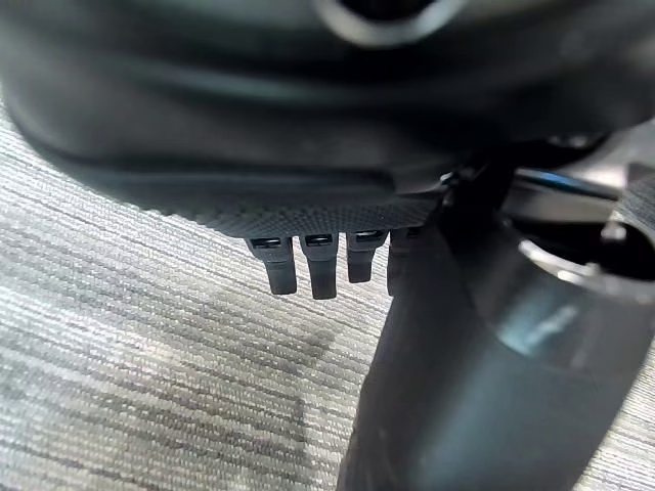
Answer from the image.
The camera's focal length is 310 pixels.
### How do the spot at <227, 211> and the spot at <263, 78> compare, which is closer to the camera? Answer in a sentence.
It's the spot at <263, 78>.

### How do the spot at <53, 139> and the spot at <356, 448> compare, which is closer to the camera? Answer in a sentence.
It's the spot at <53, 139>.

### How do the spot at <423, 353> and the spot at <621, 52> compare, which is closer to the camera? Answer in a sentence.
It's the spot at <621, 52>.

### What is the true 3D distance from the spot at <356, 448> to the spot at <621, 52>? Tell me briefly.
Somewhere around 4.0 inches.

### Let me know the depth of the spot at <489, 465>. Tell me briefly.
Depth: 2.5 inches.

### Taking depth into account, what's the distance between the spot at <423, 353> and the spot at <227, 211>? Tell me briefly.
Around 2.2 inches, point to point.

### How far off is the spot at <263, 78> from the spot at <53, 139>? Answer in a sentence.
My estimate is 1.5 inches.

